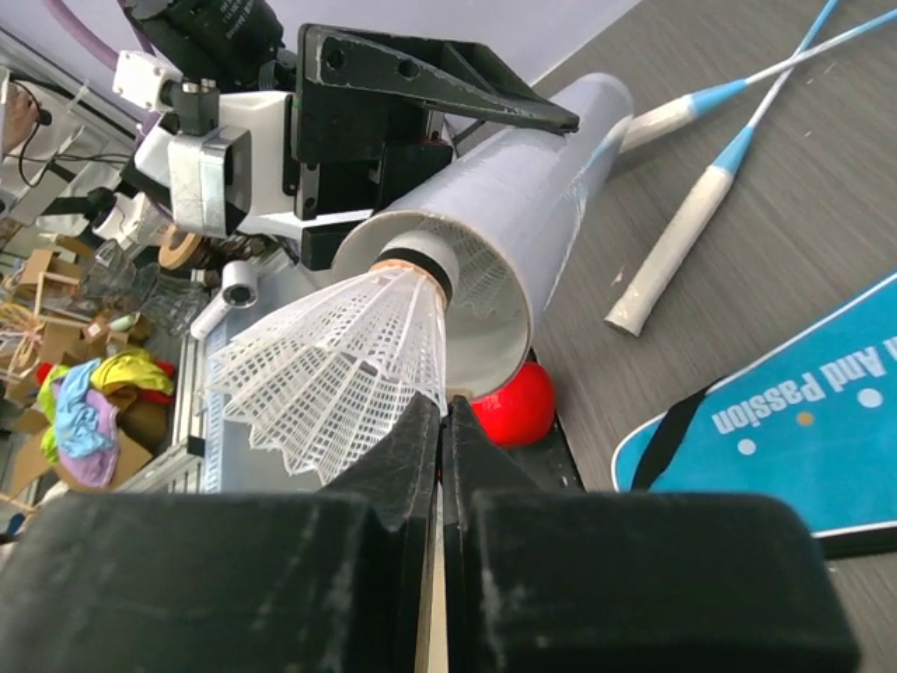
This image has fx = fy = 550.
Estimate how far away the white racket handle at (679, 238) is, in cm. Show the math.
Actual size ≈ 16.0 cm
Opposite edges: (620, 328), (725, 171)
Apparent size = √((725 − 620)² + (328 − 171)²) = 189 px
Distance = focal length × actual size ÷ apparent size = 550 × 16.0 ÷ 189 = 46.6 cm
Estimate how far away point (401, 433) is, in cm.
10.7
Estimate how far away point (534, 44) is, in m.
0.72
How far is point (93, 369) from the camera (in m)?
2.45
